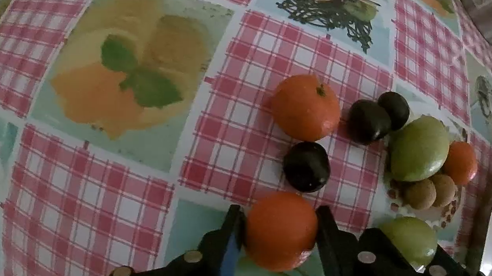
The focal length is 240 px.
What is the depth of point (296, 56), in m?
0.150
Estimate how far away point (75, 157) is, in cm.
10.3
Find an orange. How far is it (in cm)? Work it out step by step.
Position in the image: (282, 223)
Edges: (245, 226), (315, 237)
Apparent span = √((315 - 245)² + (237 - 226)²) = 71 px
Physical span ≈ 3.2 cm
Depth = focal length · physical span / apparent span = 240 · 3.2 / 71 = 10.8 cm
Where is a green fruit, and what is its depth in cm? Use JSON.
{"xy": [419, 149], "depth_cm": 13.2}
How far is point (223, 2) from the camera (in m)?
0.141
